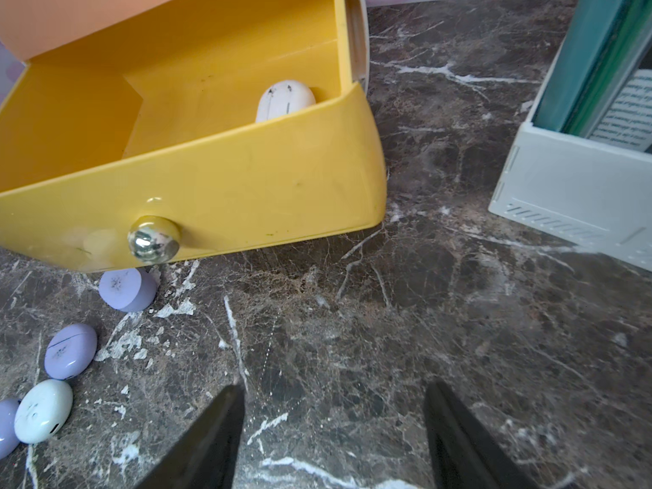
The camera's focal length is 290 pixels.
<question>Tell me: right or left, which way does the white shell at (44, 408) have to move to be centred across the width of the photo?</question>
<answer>right</answer>
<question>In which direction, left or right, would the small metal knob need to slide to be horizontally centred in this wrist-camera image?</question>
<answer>right</answer>
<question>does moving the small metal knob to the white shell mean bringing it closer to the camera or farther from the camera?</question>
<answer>farther</answer>
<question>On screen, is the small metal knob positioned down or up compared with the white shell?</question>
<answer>up</answer>
